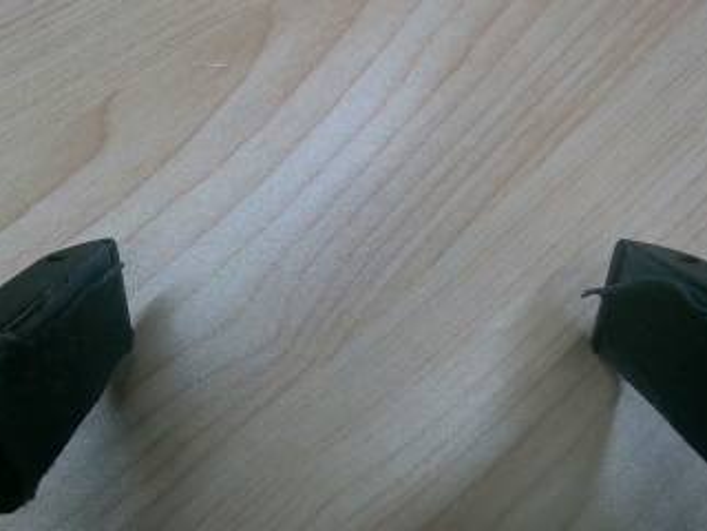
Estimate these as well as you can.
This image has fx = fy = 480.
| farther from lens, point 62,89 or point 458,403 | point 62,89 |
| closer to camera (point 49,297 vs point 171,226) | point 49,297 |
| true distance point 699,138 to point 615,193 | 3 cm |
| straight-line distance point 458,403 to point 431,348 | 1 cm |
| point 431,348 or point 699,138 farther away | point 699,138 |
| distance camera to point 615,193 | 11 cm |
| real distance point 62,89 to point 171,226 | 5 cm |
